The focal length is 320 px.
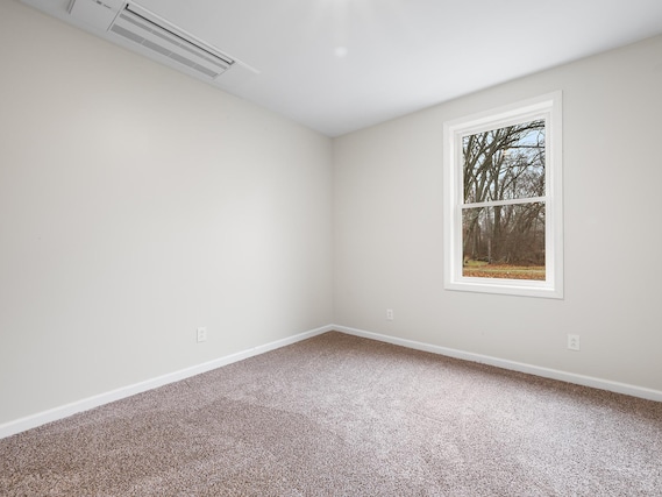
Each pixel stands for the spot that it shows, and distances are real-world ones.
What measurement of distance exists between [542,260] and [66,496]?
3.49m

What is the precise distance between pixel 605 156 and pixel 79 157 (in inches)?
148

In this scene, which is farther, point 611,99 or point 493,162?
point 493,162

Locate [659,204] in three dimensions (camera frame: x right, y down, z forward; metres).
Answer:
(2.29, -0.31, 2.19)

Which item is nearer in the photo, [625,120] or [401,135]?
[625,120]

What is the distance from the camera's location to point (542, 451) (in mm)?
1714

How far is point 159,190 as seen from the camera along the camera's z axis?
2.62 m

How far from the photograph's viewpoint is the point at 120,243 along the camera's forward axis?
240 cm

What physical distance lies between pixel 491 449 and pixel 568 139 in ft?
7.76

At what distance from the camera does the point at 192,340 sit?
9.27 ft

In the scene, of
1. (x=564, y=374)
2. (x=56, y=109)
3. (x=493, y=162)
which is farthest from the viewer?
(x=493, y=162)

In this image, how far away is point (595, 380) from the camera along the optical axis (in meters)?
2.44

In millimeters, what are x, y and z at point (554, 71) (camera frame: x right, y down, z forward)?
(1832, -1450, 2601)

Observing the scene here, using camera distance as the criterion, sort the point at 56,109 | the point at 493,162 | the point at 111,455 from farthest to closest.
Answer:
the point at 493,162
the point at 56,109
the point at 111,455

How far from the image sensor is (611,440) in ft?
5.90

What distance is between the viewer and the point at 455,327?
318 cm

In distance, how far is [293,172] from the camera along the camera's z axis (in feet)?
12.3

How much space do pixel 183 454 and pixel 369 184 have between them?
309cm

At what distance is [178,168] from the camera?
108 inches

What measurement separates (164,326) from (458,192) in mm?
2984

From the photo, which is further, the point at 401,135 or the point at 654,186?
the point at 401,135

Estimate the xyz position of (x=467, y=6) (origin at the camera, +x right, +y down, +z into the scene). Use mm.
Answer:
(831, -1477, 1948)

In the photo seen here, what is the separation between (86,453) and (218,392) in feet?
2.78
